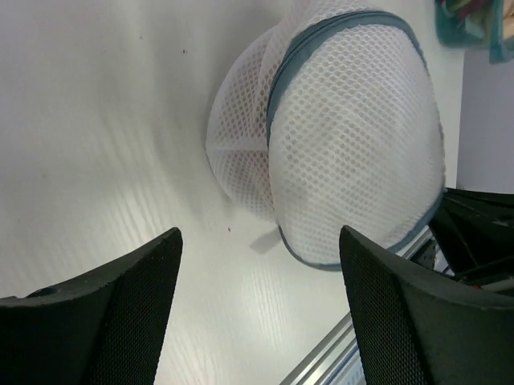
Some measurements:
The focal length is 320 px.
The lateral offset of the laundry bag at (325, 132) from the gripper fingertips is 3.5 cm to the right.
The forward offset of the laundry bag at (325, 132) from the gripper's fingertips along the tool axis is 4.9 cm.
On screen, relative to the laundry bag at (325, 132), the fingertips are lower.
